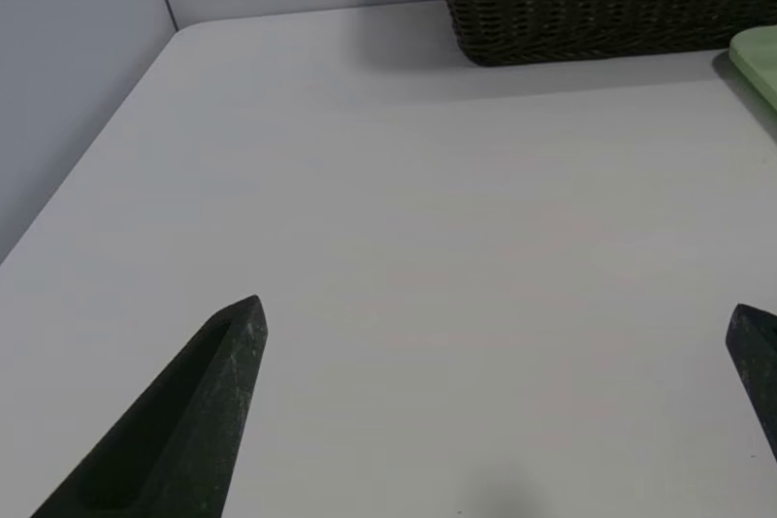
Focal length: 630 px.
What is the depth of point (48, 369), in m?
0.26
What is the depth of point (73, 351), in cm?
27.0
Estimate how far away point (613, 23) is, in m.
0.42
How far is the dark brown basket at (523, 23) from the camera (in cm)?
43.5
